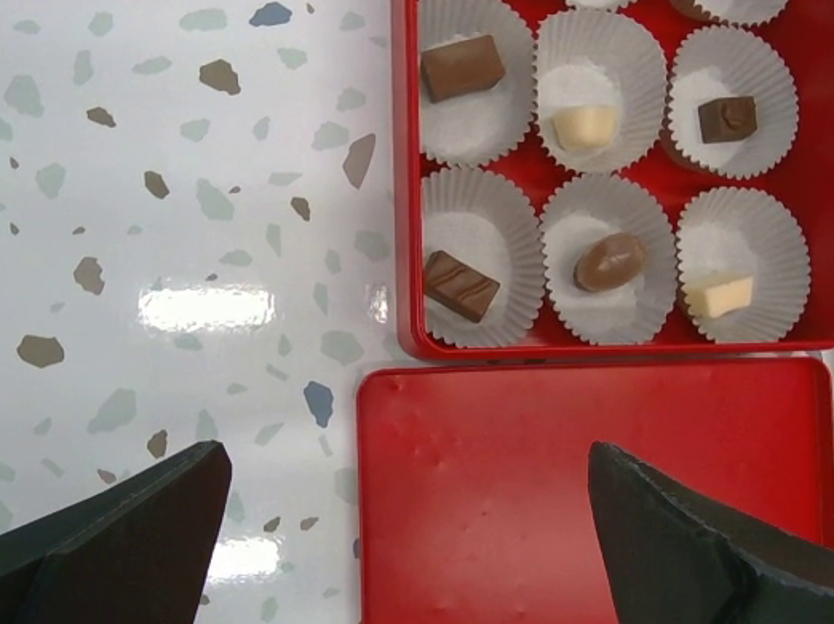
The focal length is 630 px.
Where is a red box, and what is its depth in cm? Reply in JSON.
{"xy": [815, 179], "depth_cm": 29.4}
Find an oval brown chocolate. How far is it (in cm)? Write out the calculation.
Position in the image: (612, 262)
Endpoints: (576, 280), (645, 246)
Apparent span = √((645 - 576)² + (280 - 246)²) = 77 px
Actual span ≈ 3.6 cm
Distance from the camera = focal length · actual span / apparent span = 630 · 3.6 / 77 = 29.5 cm
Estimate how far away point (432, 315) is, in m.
0.29
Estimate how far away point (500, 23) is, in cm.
28.8
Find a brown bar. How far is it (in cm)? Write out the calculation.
Position in the image: (452, 283)
Endpoints: (445, 305), (468, 267)
Apparent span = √((468 - 445)² + (305 - 267)²) = 44 px
Actual span ≈ 2.0 cm
Distance from the camera = focal length · actual span / apparent span = 630 · 2.0 / 44 = 28.6 cm
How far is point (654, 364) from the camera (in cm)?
31.7
